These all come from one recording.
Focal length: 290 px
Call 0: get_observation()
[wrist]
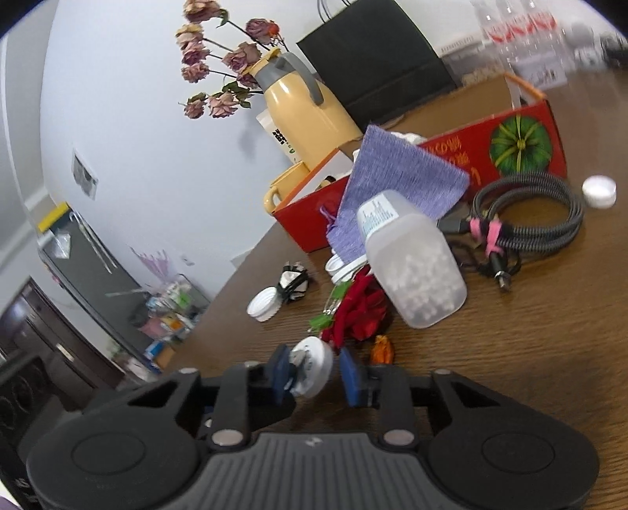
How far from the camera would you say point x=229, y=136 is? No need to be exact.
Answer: around 896 mm
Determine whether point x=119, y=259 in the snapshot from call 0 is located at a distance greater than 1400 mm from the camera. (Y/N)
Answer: Y
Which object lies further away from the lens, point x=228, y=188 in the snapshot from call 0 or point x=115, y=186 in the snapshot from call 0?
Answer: point x=115, y=186 in the snapshot from call 0
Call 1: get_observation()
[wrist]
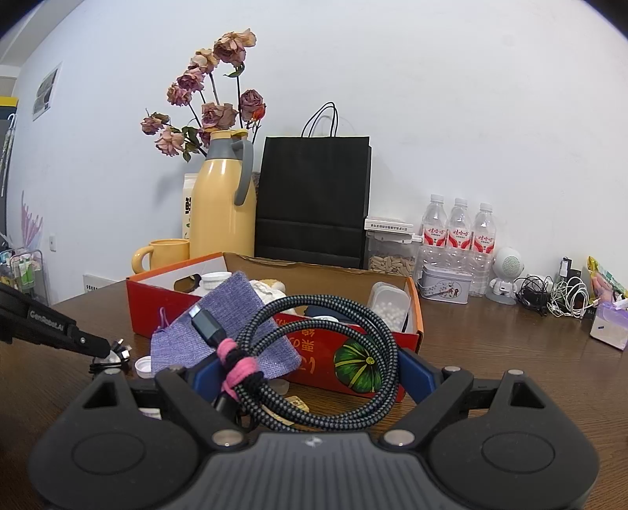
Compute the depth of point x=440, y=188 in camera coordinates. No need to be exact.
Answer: around 643 mm
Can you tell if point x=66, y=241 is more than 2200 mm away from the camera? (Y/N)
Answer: N
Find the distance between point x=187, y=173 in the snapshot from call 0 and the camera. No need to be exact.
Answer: around 1104 mm
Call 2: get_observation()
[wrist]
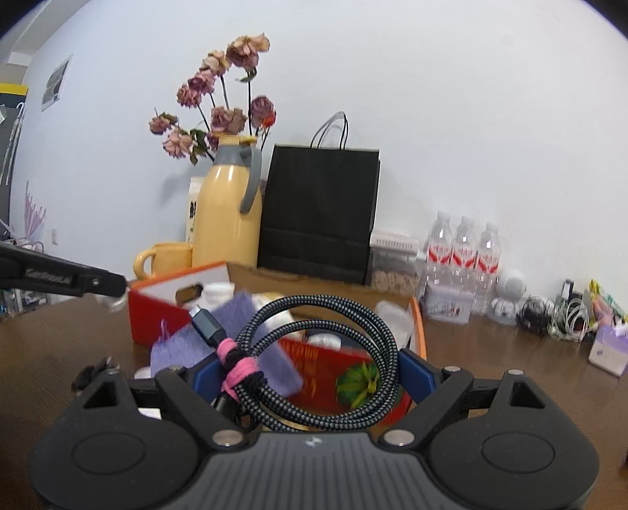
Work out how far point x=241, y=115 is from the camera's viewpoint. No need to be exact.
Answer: around 541 mm
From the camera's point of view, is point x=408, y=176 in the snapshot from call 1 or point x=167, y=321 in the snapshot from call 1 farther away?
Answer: point x=408, y=176 in the snapshot from call 1
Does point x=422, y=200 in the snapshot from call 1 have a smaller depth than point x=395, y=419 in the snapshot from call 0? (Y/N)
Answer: N
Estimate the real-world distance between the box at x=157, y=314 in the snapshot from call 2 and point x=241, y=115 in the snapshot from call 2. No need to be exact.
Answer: around 473 mm
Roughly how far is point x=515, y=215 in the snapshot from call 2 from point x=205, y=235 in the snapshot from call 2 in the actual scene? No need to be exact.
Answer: around 726 mm
